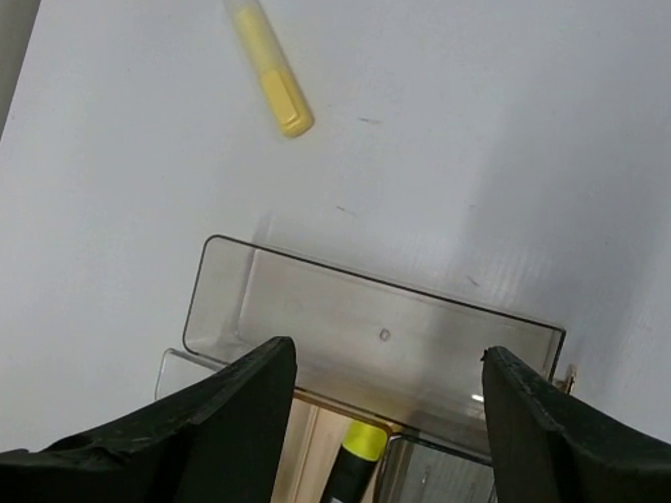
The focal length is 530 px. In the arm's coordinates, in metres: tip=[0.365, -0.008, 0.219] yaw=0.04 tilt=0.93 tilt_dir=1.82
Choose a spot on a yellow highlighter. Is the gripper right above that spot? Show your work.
Yellow highlighter: pixel (283, 94)
Spot straight below the gripper: (482, 330)
Error right in the image ≈ -0.139 m
Error up in the image ≈ 0.167 m
Image right, in the arm's axes = (cos(yaw), sin(yaw)) = (cos(0.04), sin(0.04)) = (0.999, 0.040)
Image up, in the arm's axes = (-sin(yaw), cos(yaw)) = (-0.040, 0.999)
Move = error right × image right + error up × image up = -0.139 × (0.999, 0.040) + 0.167 × (-0.040, 0.999) = (-0.146, 0.161) m
New position = tip + move = (0.365, -0.008) + (-0.146, 0.161) = (0.219, 0.153) m
Distance to move = √((-0.146)² + 0.161²) = 0.217 m
Lined up (within 0.02 m)? 0.217 ≥ 0.02, so no
